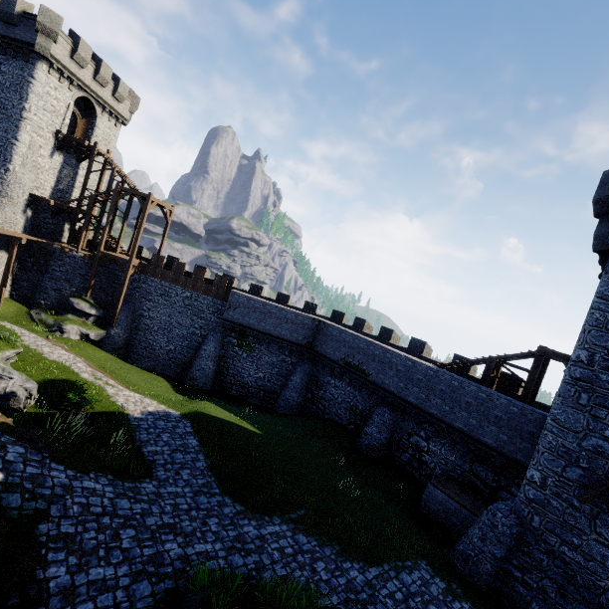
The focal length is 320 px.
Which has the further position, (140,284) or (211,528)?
(140,284)

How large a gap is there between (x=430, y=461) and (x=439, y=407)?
3.26 m

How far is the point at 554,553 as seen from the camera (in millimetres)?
11364

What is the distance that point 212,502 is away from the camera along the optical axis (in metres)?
11.8

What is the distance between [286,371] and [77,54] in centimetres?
3181

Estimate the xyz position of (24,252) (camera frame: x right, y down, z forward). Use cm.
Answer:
(-2410, -445, 2748)

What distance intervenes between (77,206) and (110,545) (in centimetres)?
3053

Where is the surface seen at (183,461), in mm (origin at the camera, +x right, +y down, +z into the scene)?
(-5184, 6762, 13638)

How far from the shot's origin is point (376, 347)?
22.2 metres

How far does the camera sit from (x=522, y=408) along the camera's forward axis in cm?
1546

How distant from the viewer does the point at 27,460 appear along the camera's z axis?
922 cm

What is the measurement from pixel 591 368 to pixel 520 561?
767cm

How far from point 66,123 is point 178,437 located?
30021 millimetres

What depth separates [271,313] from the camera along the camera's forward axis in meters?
27.2

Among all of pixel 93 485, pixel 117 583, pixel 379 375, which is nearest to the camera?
pixel 117 583

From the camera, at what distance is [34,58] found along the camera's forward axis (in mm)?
25005

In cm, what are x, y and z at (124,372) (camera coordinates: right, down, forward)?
(-1330, 510, 2358)

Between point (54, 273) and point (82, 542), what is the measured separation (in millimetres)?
26618

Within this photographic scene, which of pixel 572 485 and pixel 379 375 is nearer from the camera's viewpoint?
pixel 572 485

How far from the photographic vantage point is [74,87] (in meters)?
28.3

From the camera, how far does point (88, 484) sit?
9.86m

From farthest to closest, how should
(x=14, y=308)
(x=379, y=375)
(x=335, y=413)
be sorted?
(x=14, y=308), (x=335, y=413), (x=379, y=375)

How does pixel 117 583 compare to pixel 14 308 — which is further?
pixel 14 308
